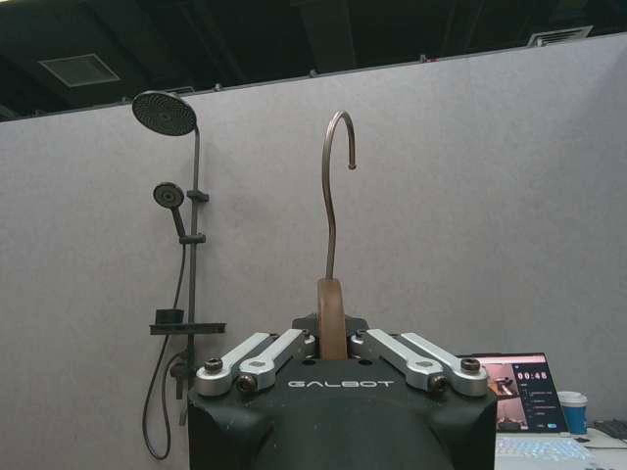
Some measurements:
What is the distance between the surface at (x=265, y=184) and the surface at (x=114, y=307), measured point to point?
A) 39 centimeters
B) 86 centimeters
B) 86 centimeters
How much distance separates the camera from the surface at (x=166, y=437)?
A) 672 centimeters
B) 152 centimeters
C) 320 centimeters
B) 152 centimeters
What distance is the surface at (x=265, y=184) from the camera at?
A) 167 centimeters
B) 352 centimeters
A) 167 centimeters
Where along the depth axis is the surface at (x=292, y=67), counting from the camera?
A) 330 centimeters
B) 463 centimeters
B) 463 centimeters
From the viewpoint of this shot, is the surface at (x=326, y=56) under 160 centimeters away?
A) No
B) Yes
A) No
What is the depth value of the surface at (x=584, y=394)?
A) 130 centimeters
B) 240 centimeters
A) 130 centimeters
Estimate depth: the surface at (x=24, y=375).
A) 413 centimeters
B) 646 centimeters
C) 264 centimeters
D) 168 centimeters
D) 168 centimeters
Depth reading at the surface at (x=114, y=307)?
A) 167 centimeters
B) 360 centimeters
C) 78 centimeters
A) 167 centimeters
